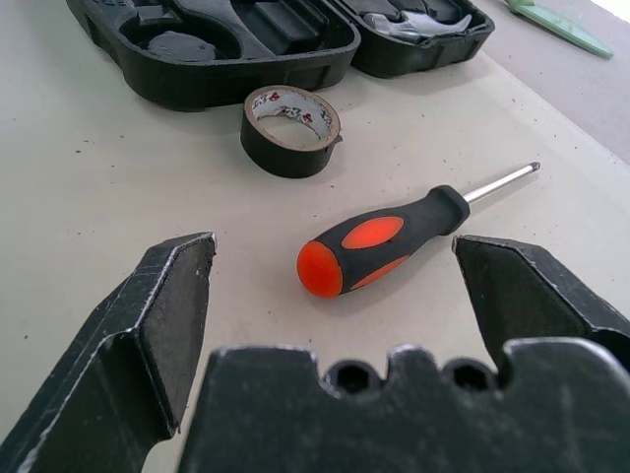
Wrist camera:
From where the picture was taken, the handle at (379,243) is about 15.4 cm away.
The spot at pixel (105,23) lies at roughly 17.8 cm from the camera.
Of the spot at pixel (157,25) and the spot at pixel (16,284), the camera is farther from the spot at pixel (157,25).
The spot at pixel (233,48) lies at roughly 20.8 cm from the camera.
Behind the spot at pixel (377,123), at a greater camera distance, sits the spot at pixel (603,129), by 9.0 cm.
